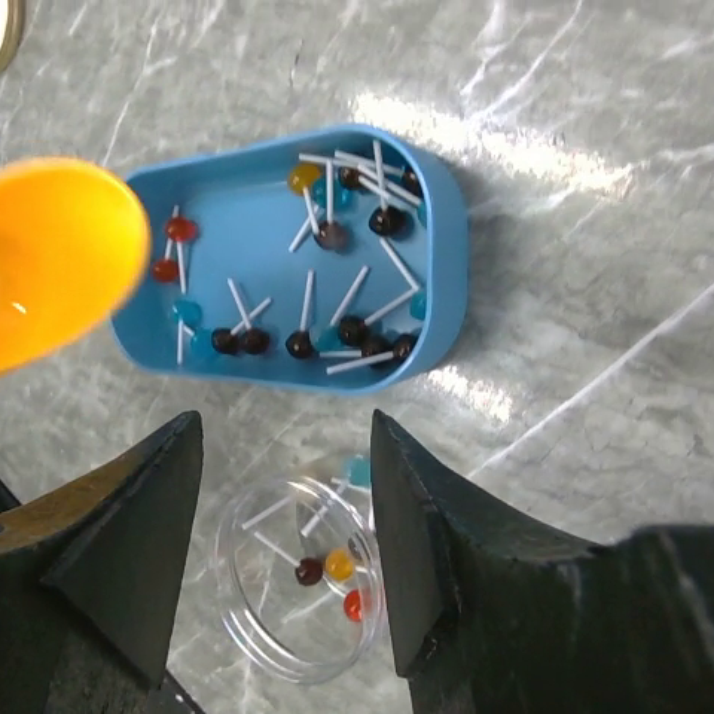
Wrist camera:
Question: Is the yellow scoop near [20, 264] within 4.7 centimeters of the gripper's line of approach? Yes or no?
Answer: no

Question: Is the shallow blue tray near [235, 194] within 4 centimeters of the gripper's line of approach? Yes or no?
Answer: no

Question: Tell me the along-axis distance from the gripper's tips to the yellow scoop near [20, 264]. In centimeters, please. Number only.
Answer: 7.2

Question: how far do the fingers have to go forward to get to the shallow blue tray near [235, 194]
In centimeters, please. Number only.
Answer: 17.3

